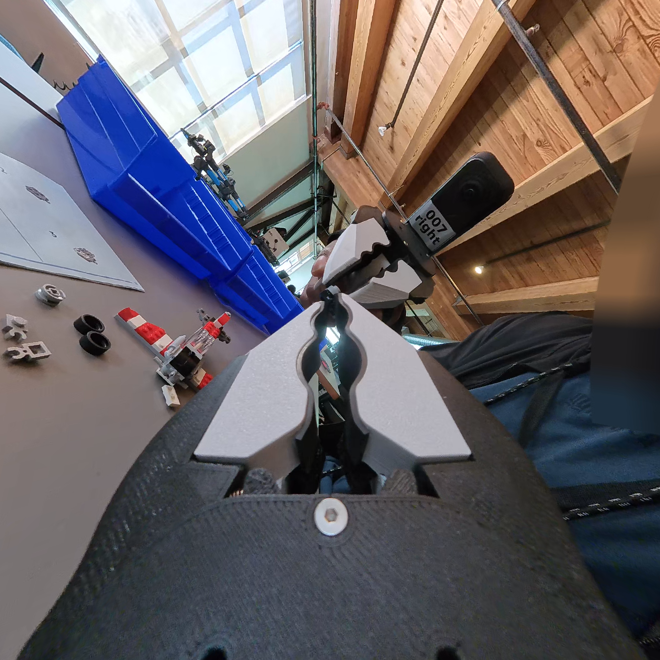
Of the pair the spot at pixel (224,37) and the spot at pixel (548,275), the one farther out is the spot at pixel (548,275).
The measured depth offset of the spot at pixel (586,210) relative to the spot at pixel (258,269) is 1.79 m.
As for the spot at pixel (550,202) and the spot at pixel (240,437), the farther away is the spot at pixel (550,202).
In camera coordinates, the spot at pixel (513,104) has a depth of 2.48 m.
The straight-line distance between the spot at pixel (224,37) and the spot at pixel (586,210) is 3.84 m.
